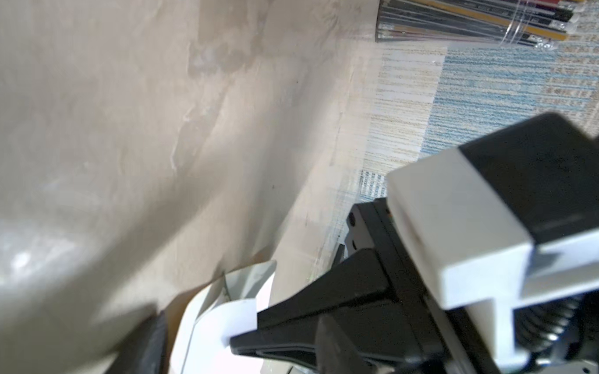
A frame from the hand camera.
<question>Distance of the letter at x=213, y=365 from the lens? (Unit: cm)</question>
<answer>13.5 centimeters</answer>
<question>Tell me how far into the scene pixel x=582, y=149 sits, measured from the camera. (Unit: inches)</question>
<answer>3.3 inches</answer>
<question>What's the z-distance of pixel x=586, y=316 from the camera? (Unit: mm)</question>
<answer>169 millimeters</answer>
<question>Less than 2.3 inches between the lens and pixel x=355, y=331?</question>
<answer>no</answer>
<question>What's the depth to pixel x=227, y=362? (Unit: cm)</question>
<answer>15.0 centimeters</answer>
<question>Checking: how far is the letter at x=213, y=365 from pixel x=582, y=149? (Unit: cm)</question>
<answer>14.4 centimeters</answer>
